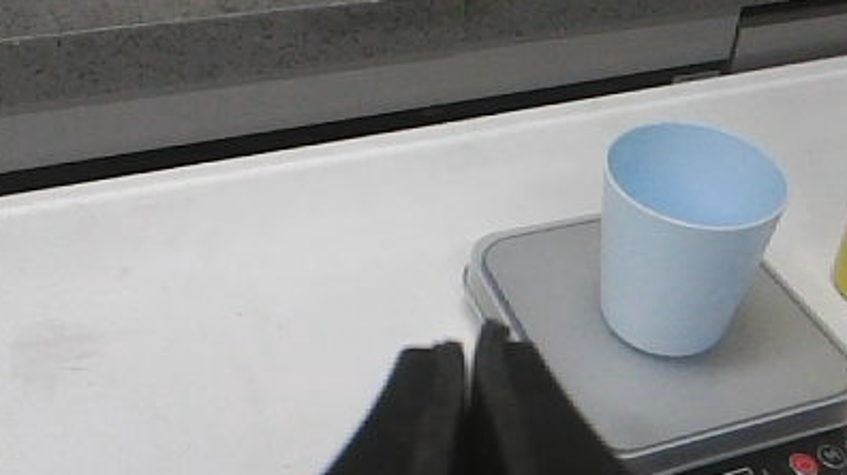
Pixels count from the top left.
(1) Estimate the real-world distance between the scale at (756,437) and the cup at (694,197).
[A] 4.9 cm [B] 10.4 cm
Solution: [B]
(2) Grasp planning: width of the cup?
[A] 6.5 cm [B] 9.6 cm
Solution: [A]
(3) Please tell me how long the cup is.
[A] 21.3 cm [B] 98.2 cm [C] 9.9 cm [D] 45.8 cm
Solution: [C]
